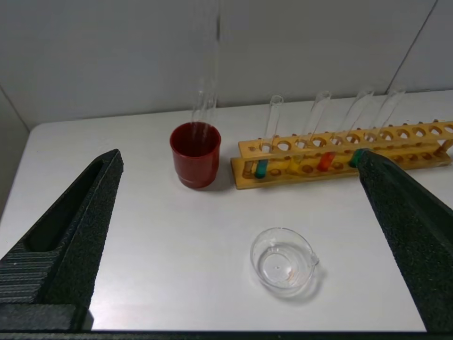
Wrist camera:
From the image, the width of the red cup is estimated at 71 mm.
